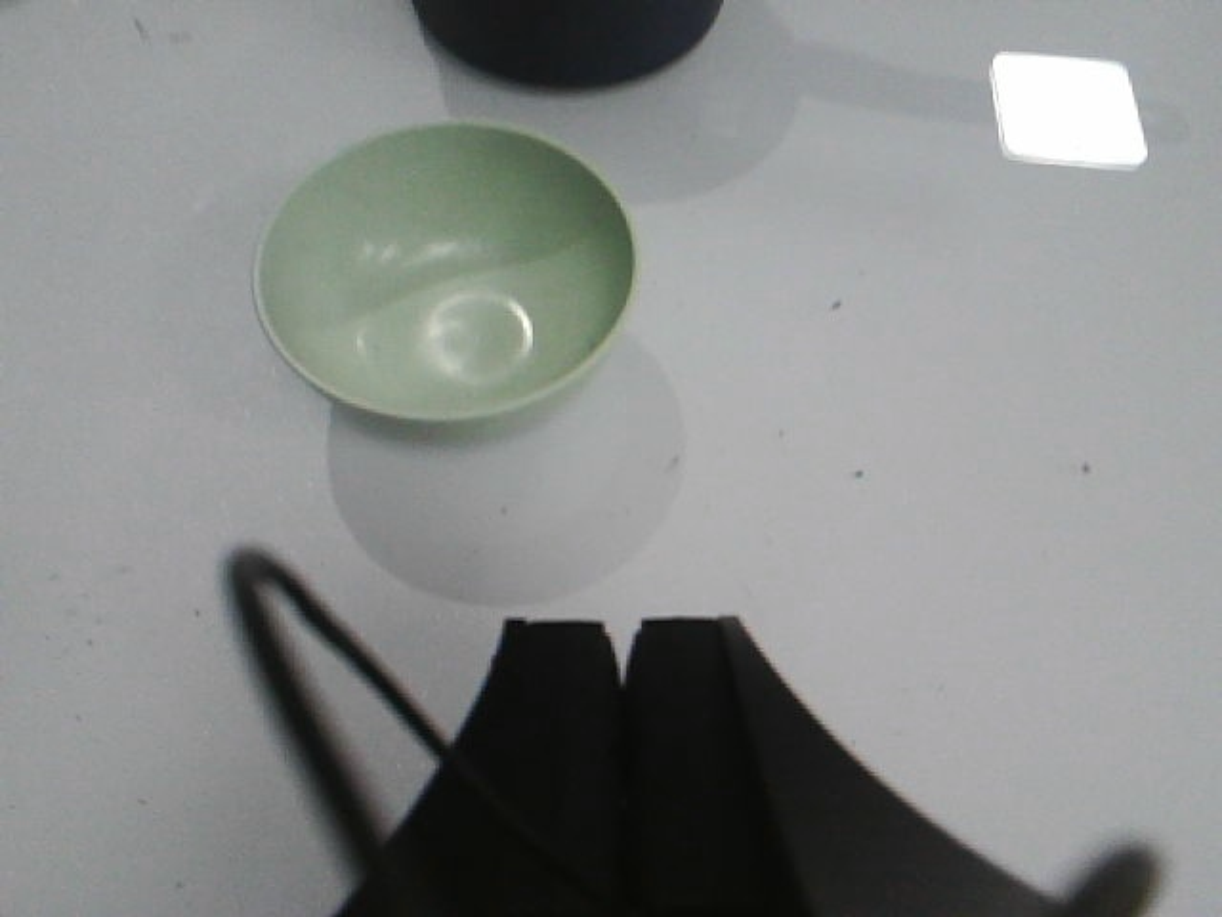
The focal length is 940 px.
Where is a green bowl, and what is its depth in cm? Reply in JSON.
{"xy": [443, 276], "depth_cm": 40.1}
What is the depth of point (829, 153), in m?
0.437
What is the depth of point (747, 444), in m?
0.364
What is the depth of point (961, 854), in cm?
7.4
